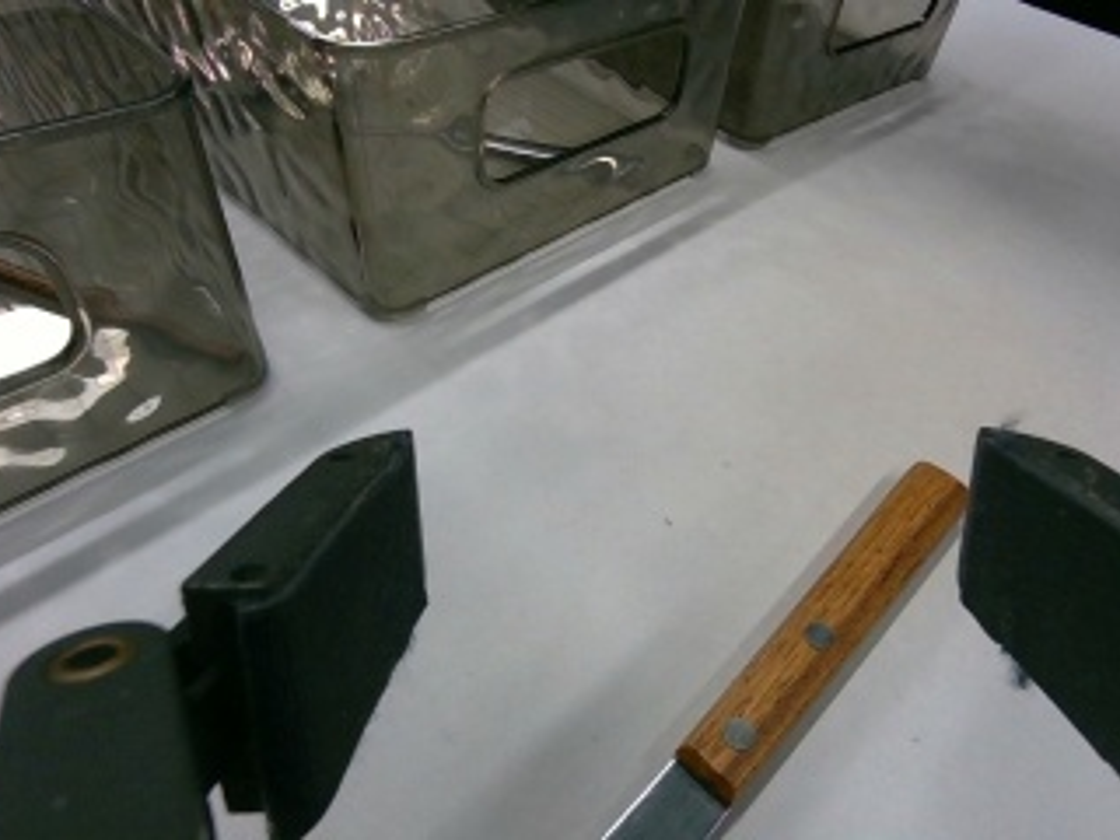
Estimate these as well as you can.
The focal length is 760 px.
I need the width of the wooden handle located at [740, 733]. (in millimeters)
13 millimeters or so.
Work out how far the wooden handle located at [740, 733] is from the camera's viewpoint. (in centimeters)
It's 14 centimeters away.
